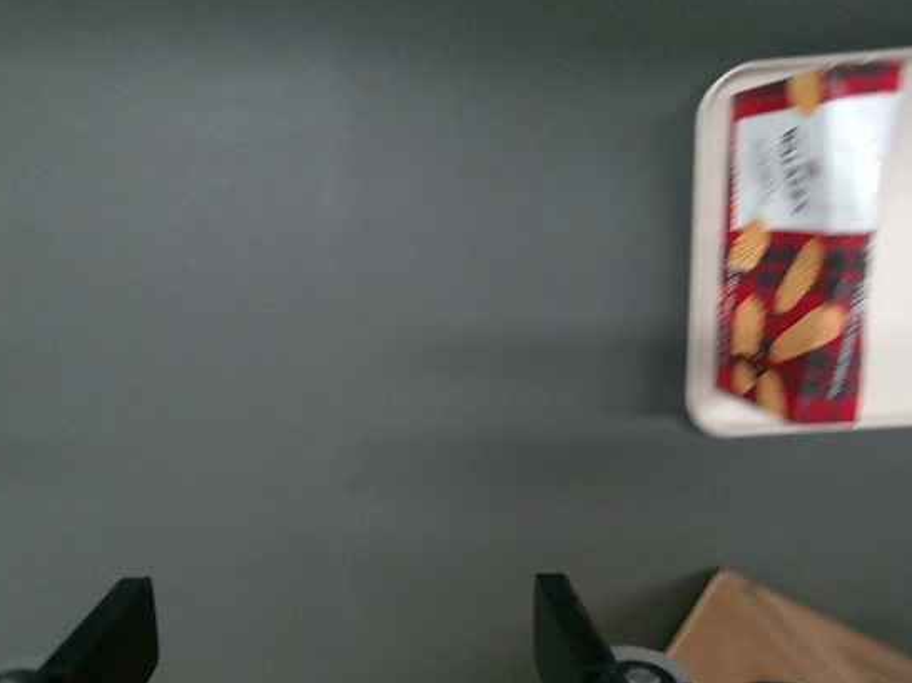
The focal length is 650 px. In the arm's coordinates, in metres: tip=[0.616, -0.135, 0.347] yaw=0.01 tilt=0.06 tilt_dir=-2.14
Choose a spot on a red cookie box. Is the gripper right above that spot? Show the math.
Red cookie box: at (794, 242)
Where the gripper would land: (383, 346)
Error right in the picture ≈ 0.260 m
Error up in the picture ≈ 0.077 m
Picture right, in the arm's axes = (cos(yaw), sin(yaw)) = (cos(0.01), sin(0.01)) = (1.000, 0.010)
Picture up, in the arm's axes = (-sin(yaw), cos(yaw)) = (-0.010, 1.000)
Move = error right × picture right + error up × picture up = 0.260 × (1.000, 0.010) + 0.077 × (-0.010, 1.000) = (0.259, 0.080) m
New position = tip + move = (0.616, -0.135) + (0.259, 0.080) = (0.875, -0.055) m
Distance to move = √(0.259² + 0.080²) = 0.271 m
Lined up (within 0.02 m)? 0.271 ≥ 0.02, so no
